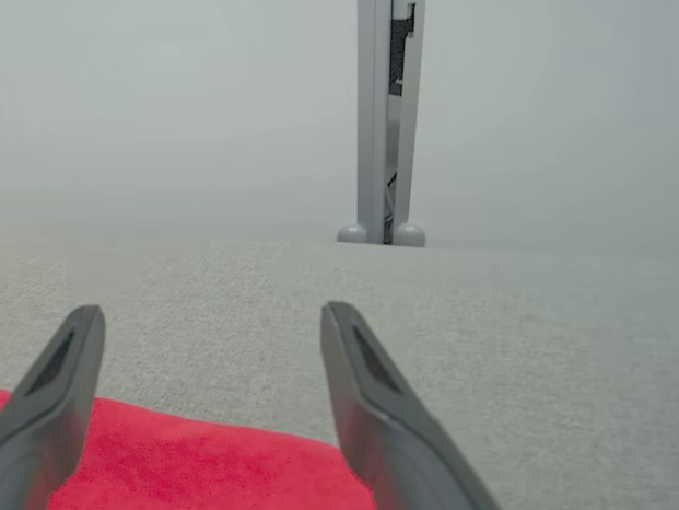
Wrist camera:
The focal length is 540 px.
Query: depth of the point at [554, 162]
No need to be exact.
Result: about 54 cm
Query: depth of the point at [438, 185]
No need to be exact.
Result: about 56 cm
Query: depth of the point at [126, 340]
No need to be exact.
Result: about 32 cm
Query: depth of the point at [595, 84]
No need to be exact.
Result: about 51 cm
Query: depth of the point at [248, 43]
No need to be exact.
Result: about 48 cm
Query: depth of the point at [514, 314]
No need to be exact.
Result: about 35 cm
